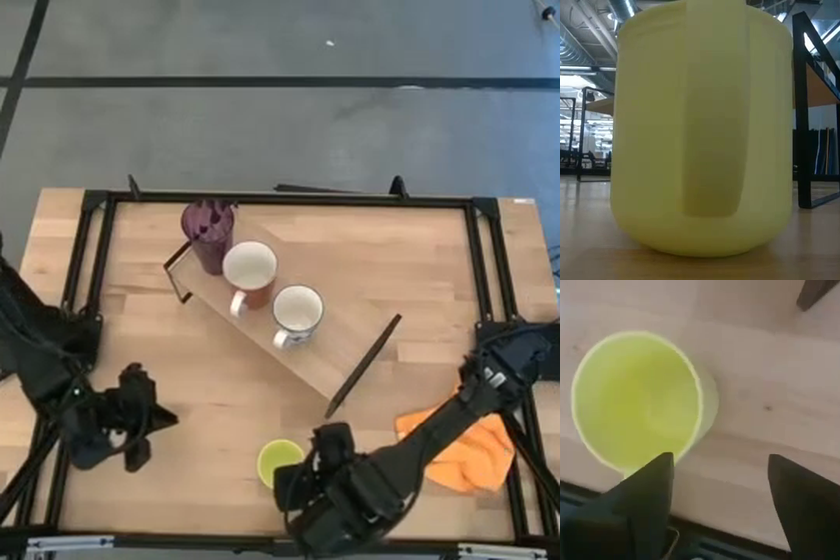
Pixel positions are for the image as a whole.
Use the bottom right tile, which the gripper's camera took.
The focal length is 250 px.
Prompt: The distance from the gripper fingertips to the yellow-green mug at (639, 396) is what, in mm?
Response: 141mm

